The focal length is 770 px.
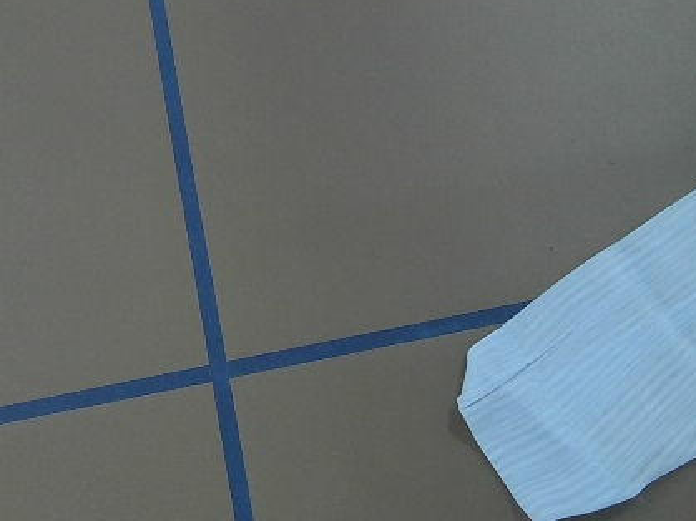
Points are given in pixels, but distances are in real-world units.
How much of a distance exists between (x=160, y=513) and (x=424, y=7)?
0.355 metres

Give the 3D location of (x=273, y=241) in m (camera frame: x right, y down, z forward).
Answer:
(-0.045, -0.011, 0.459)

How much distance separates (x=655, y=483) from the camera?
1.381 feet

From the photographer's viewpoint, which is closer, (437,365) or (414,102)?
(437,365)

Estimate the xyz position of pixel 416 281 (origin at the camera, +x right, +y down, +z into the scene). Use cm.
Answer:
(4.0, 1.2, 45.4)

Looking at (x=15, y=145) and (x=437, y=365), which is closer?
(x=437, y=365)

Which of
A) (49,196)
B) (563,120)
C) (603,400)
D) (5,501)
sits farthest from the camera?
(563,120)

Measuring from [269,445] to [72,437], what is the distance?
10.9cm

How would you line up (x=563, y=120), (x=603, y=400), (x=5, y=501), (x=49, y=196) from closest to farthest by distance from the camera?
(x=5, y=501) → (x=603, y=400) → (x=49, y=196) → (x=563, y=120)

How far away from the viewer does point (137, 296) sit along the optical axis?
44.5 centimetres

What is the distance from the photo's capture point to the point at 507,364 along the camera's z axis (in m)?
0.434

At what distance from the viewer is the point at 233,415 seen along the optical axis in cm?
42.4

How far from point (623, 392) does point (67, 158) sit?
35.6 centimetres

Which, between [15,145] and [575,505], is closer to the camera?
[575,505]

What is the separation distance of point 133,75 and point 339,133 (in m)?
0.137

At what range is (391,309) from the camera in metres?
0.448

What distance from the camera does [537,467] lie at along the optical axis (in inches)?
16.46

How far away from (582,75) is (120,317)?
32.4 centimetres

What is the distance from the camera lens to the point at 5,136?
47.6 cm

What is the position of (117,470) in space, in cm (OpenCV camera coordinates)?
(-12.6, 11.4, 41.1)

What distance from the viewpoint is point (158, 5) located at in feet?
1.680

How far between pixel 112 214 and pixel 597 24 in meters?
0.334

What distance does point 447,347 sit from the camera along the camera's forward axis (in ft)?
1.450
